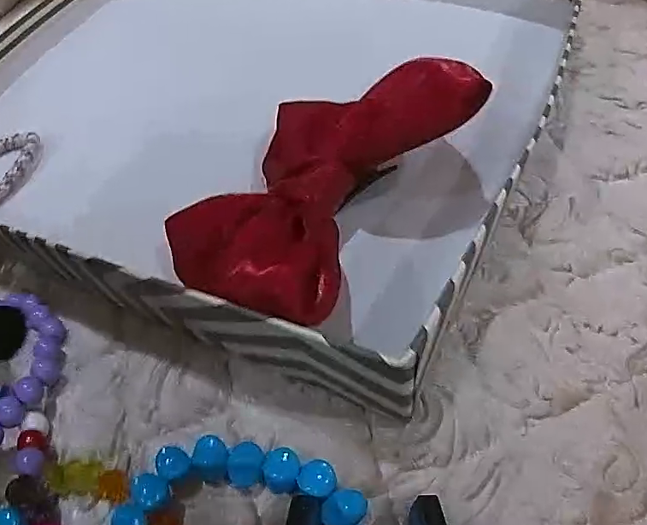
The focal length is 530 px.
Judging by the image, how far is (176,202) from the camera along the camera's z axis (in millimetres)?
188

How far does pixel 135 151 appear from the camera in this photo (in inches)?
8.36

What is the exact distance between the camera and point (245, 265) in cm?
13.5

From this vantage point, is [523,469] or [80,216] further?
[80,216]

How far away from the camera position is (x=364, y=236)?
0.537ft

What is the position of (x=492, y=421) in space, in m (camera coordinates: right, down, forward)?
(0.043, 0.039, 0.124)

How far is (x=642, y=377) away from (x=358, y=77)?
0.161 meters

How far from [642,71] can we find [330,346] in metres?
0.214

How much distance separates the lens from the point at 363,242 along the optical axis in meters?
0.162

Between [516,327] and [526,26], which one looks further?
[526,26]

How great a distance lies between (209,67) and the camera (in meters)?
0.244

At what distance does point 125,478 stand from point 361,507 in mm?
65

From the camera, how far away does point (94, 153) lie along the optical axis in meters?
0.219

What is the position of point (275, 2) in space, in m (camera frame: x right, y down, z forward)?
(-0.029, -0.153, 0.279)

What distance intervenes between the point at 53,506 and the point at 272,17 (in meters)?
0.251

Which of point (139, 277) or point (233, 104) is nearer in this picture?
point (139, 277)

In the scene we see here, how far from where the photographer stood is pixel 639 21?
0.792 feet

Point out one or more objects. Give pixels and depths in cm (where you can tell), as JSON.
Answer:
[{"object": "striped tray", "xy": [262, 330], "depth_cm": 11.4}, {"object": "purple bead bracelet", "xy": [41, 365]}, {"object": "blue bead bracelet", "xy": [245, 465]}, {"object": "red bow", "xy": [323, 201], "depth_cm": 15.0}]
